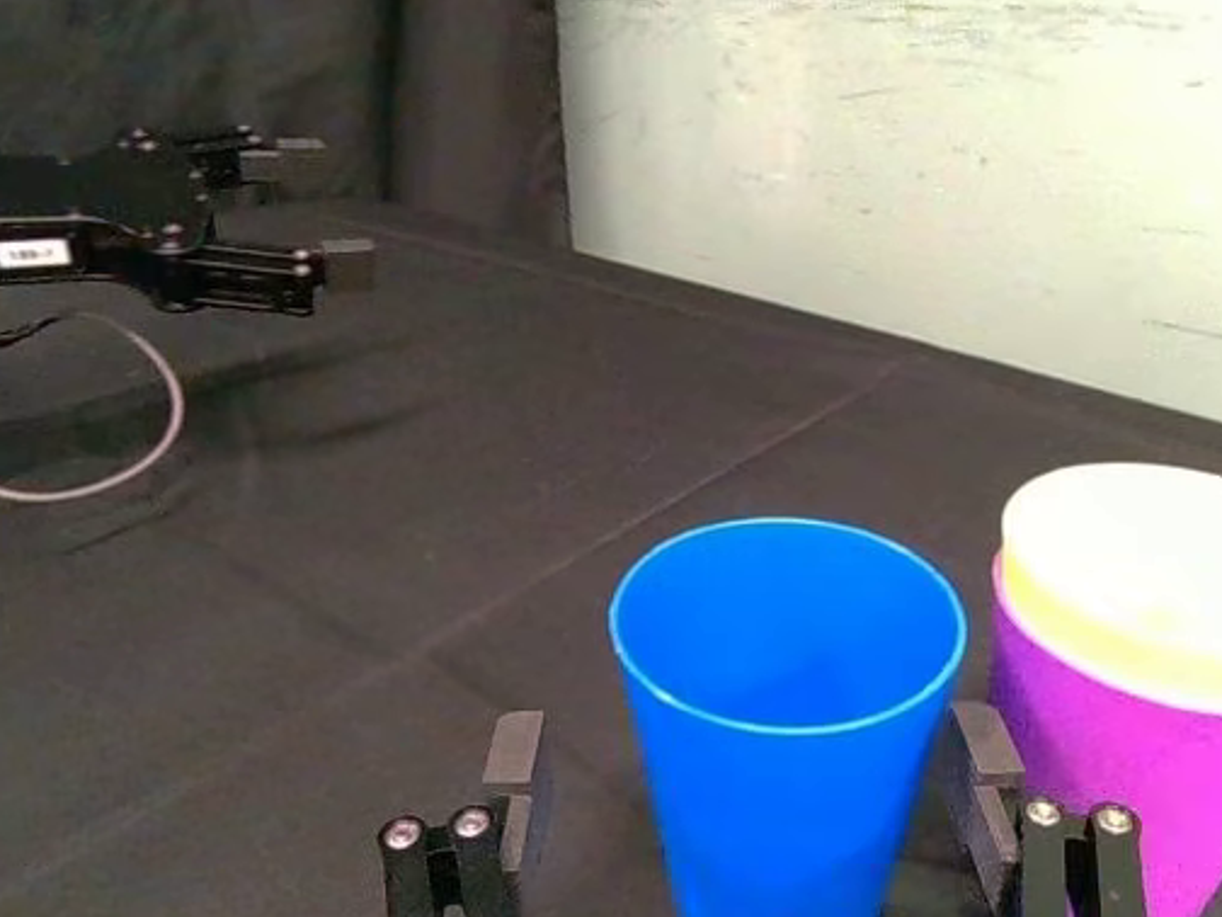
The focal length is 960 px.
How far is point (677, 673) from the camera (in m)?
0.203
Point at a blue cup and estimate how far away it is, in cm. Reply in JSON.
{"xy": [791, 709], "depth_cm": 21.9}
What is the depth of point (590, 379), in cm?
47.5
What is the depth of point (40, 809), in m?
0.240
